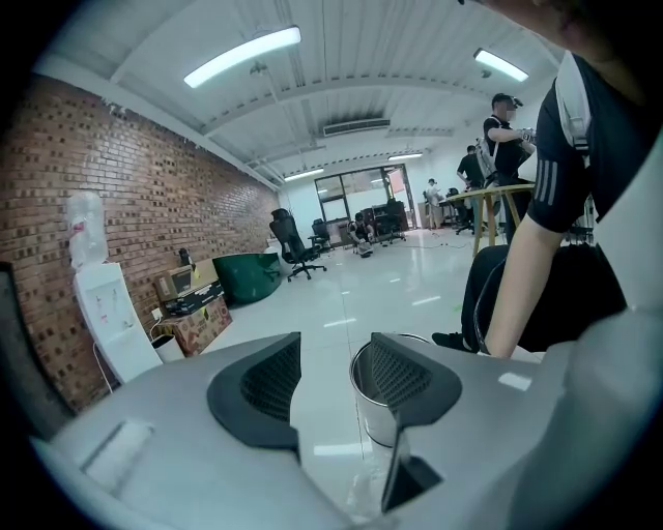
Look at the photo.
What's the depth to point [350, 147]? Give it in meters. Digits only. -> 3.68
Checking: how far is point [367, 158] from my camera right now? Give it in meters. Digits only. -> 4.54
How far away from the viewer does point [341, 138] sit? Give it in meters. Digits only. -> 3.14
